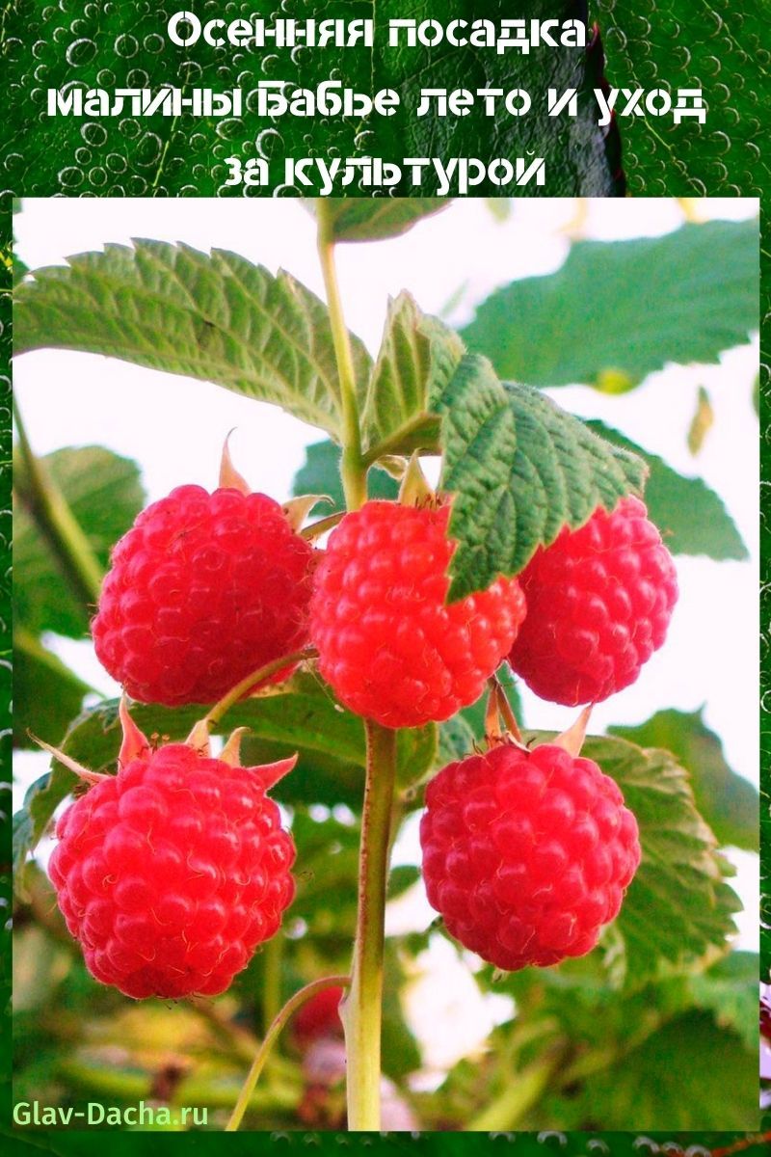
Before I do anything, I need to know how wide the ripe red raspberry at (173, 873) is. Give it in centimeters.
About 2.2 cm.
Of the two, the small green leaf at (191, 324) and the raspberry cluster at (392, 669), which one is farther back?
The small green leaf.
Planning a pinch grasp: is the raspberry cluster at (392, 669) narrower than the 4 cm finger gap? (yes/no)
No.
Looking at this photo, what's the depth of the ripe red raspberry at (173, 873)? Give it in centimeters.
About 16.1 cm.
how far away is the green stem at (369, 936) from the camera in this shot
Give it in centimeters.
About 17.1 cm.
